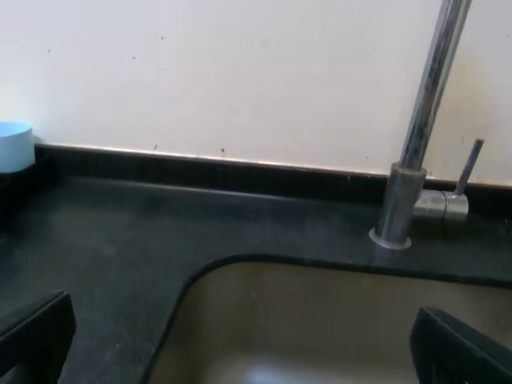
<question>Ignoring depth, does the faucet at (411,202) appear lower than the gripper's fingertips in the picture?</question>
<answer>No.</answer>
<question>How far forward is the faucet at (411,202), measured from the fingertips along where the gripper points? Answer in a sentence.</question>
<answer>The along-axis distance from the fingertips to the faucet at (411,202) works out to 27 centimeters.</answer>
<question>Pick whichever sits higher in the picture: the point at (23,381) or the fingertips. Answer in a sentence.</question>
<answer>In the picture, the fingertips appear higher than the point at (23,381).</answer>
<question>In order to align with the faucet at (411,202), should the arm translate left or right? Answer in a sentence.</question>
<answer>To reach the faucet at (411,202), the hand has to go right.</answer>
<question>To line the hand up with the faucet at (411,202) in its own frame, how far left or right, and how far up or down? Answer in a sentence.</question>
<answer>To center the faucet at (411,202) on the tool axis, the gripper moves 18 centimeters right and 11 centimeters down.</answer>
